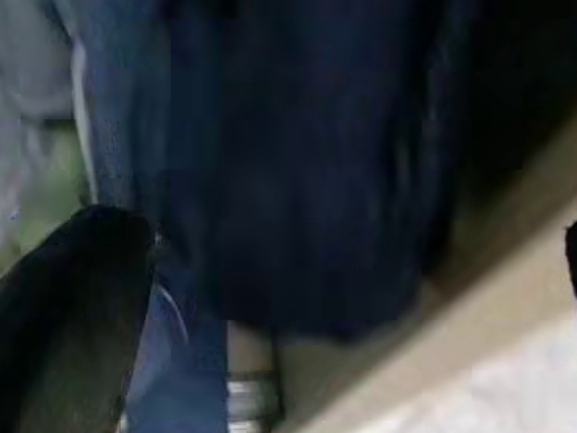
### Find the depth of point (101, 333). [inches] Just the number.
3.1

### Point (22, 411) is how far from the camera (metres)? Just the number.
0.061

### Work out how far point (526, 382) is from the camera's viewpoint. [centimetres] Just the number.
74.8

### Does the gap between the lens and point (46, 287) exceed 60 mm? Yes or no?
Yes.

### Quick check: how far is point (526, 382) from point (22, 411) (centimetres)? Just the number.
77.3

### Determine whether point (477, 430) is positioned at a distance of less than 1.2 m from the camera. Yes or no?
Yes.

